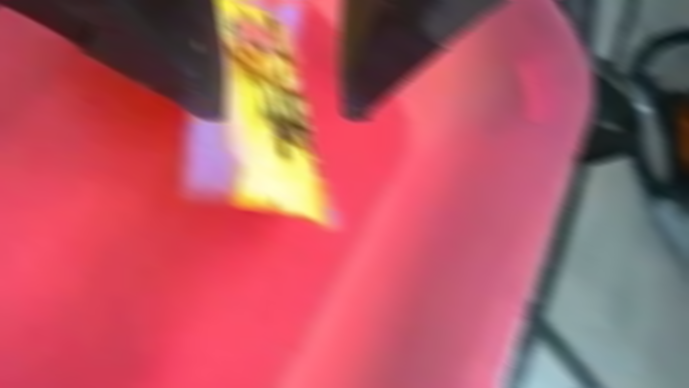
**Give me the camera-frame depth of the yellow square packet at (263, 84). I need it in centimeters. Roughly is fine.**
roughly 15 centimetres

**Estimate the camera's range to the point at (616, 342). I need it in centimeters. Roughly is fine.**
roughly 191 centimetres

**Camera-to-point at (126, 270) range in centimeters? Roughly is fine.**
roughly 15 centimetres

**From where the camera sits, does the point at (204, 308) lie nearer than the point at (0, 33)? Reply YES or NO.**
NO

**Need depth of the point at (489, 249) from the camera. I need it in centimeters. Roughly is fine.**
roughly 16 centimetres

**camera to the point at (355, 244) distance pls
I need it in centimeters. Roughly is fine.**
roughly 20 centimetres

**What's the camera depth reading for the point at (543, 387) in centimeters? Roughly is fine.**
roughly 161 centimetres

